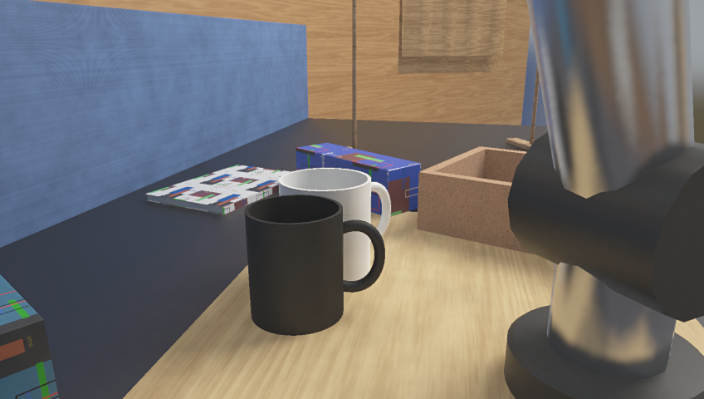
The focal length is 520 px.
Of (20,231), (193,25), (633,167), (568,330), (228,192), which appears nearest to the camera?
(633,167)

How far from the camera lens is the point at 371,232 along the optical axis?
17.47 inches

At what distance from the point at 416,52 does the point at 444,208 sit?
490 millimetres

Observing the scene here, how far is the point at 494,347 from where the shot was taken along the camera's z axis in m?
0.411

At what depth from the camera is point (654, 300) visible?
10.72 inches

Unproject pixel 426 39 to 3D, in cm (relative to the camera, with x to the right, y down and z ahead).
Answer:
(14.5, -31.3, 102.6)

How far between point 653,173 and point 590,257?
57 mm

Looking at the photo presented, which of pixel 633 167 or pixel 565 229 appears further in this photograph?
pixel 565 229

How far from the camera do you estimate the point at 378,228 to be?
22.55 inches

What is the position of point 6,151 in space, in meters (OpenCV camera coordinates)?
(-0.405, -0.056, 0.614)

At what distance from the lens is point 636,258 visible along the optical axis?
10.57 inches

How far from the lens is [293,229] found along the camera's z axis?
1.318 feet

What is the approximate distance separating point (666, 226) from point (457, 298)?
0.829 feet

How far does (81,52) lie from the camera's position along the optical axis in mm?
717

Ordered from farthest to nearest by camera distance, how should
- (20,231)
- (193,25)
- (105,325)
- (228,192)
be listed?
(193,25) > (228,192) > (20,231) > (105,325)

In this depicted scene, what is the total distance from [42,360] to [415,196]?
0.527m

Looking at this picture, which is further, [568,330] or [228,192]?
[228,192]

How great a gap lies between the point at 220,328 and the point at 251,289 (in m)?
0.042

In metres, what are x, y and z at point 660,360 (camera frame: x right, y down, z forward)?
(0.186, 0.097, 0.317)

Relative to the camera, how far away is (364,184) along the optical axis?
496mm

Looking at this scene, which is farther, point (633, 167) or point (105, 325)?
point (105, 325)

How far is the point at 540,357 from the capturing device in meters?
0.338

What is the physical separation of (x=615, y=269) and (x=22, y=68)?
2.185 feet
